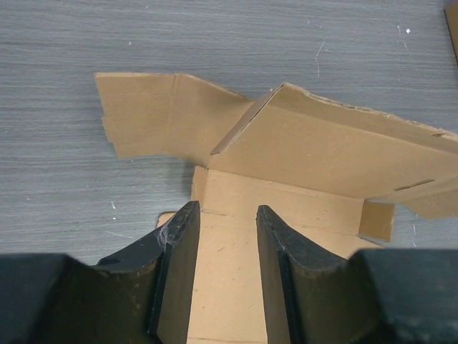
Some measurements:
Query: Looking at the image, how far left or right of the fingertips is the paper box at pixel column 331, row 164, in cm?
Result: Right: 11.7 cm.
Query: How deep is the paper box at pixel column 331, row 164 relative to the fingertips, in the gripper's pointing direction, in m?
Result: 0.127 m.
